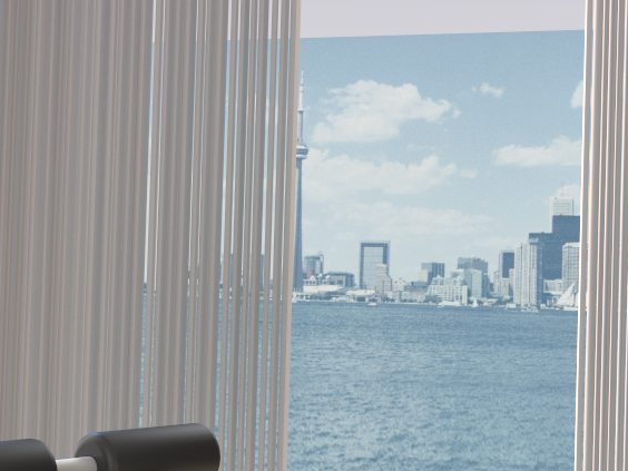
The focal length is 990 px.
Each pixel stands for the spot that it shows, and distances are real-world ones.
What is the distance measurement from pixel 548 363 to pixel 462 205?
18.5 feet

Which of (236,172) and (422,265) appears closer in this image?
(236,172)

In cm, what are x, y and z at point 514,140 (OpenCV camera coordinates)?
(633, -297, 3161)

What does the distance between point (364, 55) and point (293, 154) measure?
100 feet

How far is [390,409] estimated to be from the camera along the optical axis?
31636 millimetres

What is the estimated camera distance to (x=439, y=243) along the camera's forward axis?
31.8 m

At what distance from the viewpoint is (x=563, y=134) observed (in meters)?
31.3

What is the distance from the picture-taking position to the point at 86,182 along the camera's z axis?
2.56 meters

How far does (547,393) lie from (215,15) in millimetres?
29598

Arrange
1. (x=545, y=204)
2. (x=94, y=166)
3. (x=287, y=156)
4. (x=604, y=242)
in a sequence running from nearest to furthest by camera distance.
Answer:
1. (x=94, y=166)
2. (x=287, y=156)
3. (x=604, y=242)
4. (x=545, y=204)

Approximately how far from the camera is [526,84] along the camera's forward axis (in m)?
31.7

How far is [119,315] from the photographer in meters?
2.58

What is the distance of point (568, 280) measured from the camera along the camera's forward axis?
31.0 metres

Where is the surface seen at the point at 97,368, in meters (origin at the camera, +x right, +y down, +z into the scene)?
(-0.57, 0.35, 2.56)

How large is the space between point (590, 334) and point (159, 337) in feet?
4.35

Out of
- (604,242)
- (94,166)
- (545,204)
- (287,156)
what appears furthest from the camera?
(545,204)

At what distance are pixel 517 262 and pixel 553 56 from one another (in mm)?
6552

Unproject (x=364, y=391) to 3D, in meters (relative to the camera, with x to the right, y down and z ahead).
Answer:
(1.64, 5.04, 31.81)

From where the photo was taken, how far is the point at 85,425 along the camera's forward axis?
249 centimetres

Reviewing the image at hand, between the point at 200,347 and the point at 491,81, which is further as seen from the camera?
the point at 491,81

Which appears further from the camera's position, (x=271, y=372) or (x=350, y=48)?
(x=350, y=48)

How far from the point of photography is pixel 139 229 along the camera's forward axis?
8.47 ft

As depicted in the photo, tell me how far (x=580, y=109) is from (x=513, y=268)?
17.5 ft
